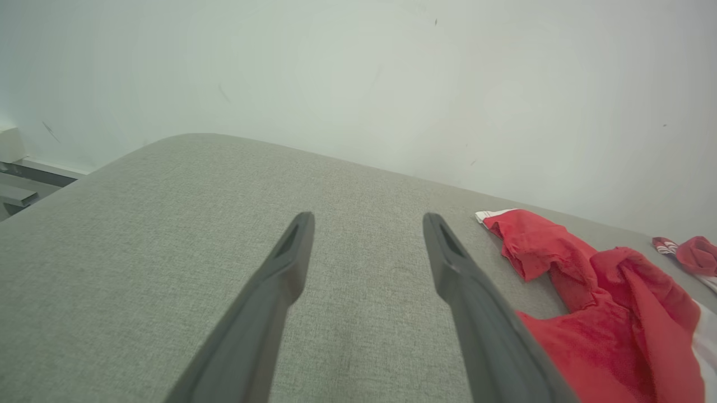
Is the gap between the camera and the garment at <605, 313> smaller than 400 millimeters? yes
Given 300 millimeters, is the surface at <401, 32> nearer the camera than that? no
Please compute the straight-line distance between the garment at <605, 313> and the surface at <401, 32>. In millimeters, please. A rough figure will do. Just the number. 515
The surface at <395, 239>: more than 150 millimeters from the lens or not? yes
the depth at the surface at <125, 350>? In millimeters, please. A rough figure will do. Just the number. 158
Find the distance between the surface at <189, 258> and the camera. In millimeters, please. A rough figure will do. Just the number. 220
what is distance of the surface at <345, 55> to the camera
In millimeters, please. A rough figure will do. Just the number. 533
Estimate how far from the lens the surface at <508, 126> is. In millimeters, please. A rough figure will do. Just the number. 585
